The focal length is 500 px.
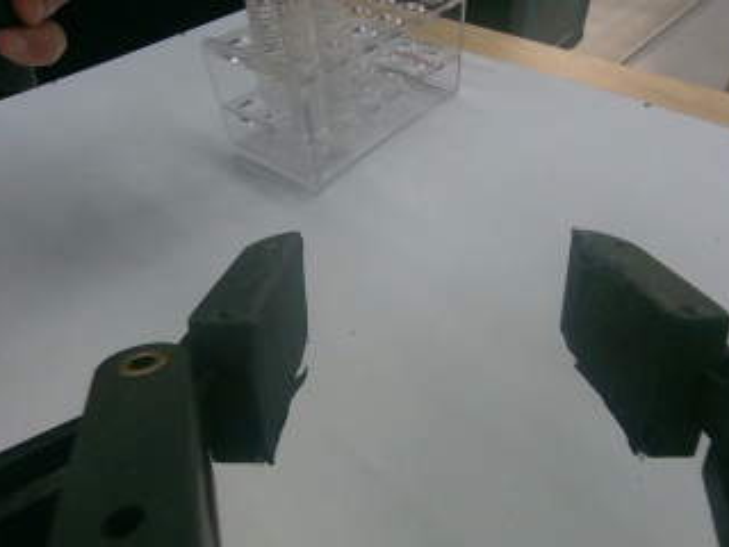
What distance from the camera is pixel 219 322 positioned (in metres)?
0.074

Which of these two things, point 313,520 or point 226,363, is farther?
point 313,520

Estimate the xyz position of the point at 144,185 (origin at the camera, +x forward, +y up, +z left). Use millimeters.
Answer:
(317, 55, 136)

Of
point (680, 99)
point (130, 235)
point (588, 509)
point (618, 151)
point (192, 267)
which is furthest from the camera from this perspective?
point (680, 99)

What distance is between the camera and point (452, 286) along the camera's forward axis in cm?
24.2

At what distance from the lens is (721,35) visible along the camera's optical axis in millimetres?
1990

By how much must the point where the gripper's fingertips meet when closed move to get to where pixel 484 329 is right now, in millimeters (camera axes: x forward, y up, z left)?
(111, -19, -37)

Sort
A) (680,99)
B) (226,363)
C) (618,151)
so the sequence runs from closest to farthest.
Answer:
(226,363)
(618,151)
(680,99)

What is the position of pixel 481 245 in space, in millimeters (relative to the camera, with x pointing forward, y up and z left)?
(260, 15, -63)

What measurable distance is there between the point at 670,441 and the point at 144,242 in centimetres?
26.9

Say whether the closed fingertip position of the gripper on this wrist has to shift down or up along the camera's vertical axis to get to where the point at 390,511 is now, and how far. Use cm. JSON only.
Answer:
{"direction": "down", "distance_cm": 7.7}

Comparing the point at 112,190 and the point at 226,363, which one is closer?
the point at 226,363

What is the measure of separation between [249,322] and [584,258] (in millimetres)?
64

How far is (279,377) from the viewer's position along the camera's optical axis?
0.279ft

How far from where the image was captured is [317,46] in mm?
259

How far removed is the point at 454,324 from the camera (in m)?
0.226

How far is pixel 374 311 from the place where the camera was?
0.235 m

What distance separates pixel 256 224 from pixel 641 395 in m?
0.237

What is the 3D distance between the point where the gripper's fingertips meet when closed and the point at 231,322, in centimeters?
5.2

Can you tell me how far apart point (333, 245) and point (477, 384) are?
10.9cm

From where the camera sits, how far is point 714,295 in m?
0.224

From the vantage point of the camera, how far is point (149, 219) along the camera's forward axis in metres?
0.293

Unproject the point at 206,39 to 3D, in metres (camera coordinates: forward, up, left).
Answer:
(0.286, 0.132, 0.089)

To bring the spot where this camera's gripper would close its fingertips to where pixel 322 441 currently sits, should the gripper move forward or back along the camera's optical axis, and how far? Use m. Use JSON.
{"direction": "forward", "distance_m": 0.082}

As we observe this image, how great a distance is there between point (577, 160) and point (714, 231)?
8.9 cm

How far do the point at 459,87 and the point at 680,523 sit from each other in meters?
0.309

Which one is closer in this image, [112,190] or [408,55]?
[112,190]
